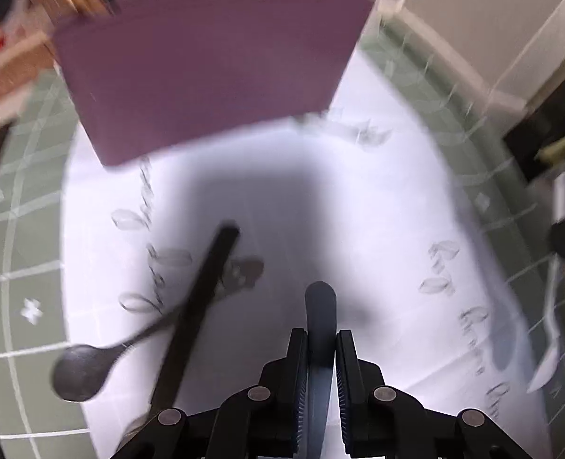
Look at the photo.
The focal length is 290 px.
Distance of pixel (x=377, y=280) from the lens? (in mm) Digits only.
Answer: 163
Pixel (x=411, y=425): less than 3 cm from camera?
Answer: No.
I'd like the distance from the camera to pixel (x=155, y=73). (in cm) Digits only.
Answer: 12.9
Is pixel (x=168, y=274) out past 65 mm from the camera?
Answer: Yes.
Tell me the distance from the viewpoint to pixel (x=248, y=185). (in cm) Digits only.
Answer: 18.0
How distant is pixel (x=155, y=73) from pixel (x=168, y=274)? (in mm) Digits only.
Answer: 109
